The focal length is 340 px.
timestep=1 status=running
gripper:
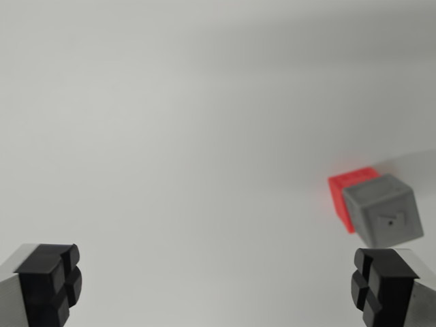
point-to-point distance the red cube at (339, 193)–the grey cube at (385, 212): 66 millimeters
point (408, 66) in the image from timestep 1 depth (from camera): 408 millimeters
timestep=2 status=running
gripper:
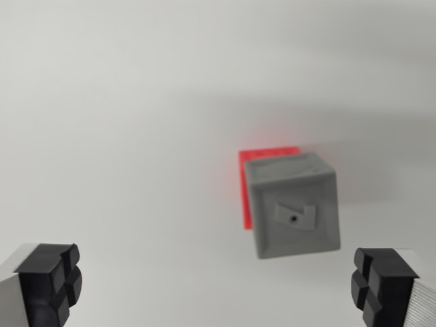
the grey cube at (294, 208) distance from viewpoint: 222 millimeters
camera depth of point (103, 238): 348 millimeters
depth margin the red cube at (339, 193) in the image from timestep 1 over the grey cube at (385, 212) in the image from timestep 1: 59 millimeters
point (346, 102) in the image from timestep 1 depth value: 422 millimeters
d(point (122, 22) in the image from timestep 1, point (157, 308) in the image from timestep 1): 395 millimeters
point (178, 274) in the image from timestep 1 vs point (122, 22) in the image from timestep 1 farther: point (178, 274) in the image from timestep 1
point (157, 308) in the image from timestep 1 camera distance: 516 millimeters
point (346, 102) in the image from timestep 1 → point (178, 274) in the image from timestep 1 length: 326 millimeters
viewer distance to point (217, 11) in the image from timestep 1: 399 millimeters
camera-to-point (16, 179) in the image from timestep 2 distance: 332 millimeters
